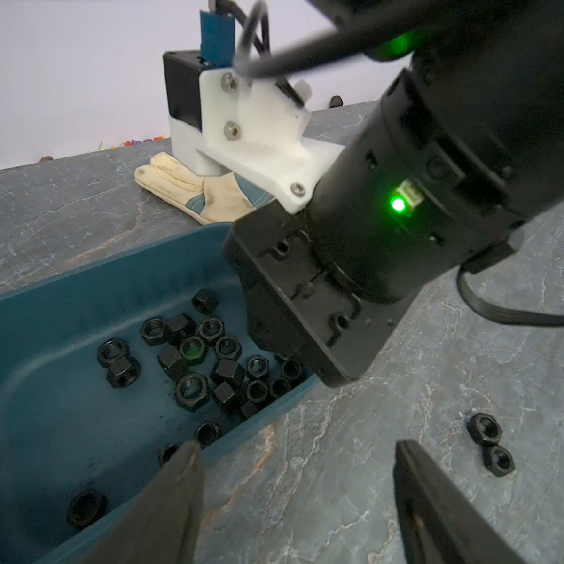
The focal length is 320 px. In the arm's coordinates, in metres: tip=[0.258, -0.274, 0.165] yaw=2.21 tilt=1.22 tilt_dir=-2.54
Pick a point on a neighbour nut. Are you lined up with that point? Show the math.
Neighbour nut: pixel (173, 363)
Where the gripper would land if it went straight down: (269, 529)
Gap right in the picture ≈ -0.080 m
Gap up in the picture ≈ 0.093 m
Picture right, in the arm's axes = (cos(yaw), sin(yaw)) = (cos(2.21), sin(2.21)) = (-0.597, 0.803)
Picture up, in the arm's axes = (-sin(yaw), cos(yaw)) = (-0.803, -0.597)
Move = gap right × picture right + gap up × picture up = -0.080 × (-0.597, 0.803) + 0.093 × (-0.803, -0.597) = (-0.027, -0.120) m
Goal = tip + move = (0.258, -0.274) + (-0.027, -0.120) = (0.231, -0.394) m
Length of the move = √((-0.027)² + (-0.120)²) = 0.123 m
Lined up (within 0.02 m)? 0.123 ≥ 0.02, so no
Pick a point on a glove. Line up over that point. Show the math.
Glove: pixel (214, 198)
Where the gripper would land if it went straight down: (269, 529)
Gap right in the picture ≈ -0.082 m
Gap up in the picture ≈ 0.292 m
Picture right, in the arm's axes = (cos(yaw), sin(yaw)) = (cos(2.21), sin(2.21)) = (-0.597, 0.803)
Picture up, in the arm's axes = (-sin(yaw), cos(yaw)) = (-0.803, -0.597)
Move = gap right × picture right + gap up × picture up = -0.082 × (-0.597, 0.803) + 0.292 × (-0.803, -0.597) = (-0.186, -0.240) m
Goal = tip + move = (0.258, -0.274) + (-0.186, -0.240) = (0.072, -0.514) m
Length of the move = √((-0.186)² + (-0.240)²) = 0.304 m
Already lined up (within 0.02 m)? 0.304 ≥ 0.02, so no
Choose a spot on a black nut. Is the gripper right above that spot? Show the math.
Black nut: pixel (496, 457)
Where the gripper would land if it went straight down: (269, 529)
Gap right in the picture ≈ 0.174 m
Gap up in the picture ≈ 0.044 m
Picture right, in the arm's axes = (cos(yaw), sin(yaw)) = (cos(2.21), sin(2.21)) = (-0.597, 0.803)
Picture up, in the arm's axes = (-sin(yaw), cos(yaw)) = (-0.803, -0.597)
Move = gap right × picture right + gap up × picture up = 0.174 × (-0.597, 0.803) + 0.044 × (-0.803, -0.597) = (-0.139, 0.113) m
Goal = tip + move = (0.258, -0.274) + (-0.139, 0.113) = (0.119, -0.161) m
Length of the move = √((-0.139)² + 0.113²) = 0.179 m
Lined up (within 0.02 m)? 0.179 ≥ 0.02, so no
